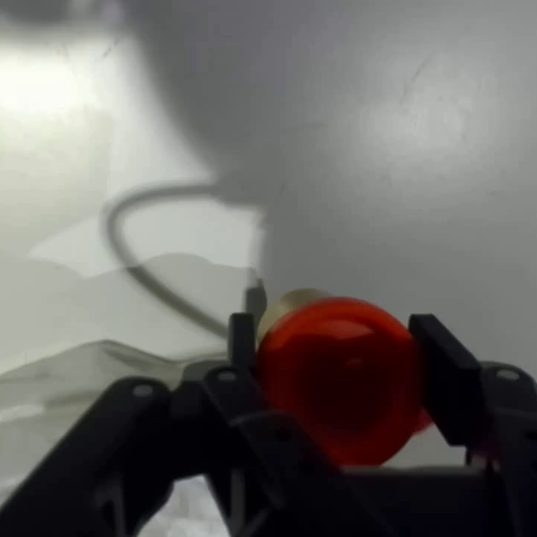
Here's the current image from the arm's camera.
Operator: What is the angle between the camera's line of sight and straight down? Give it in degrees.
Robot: 16
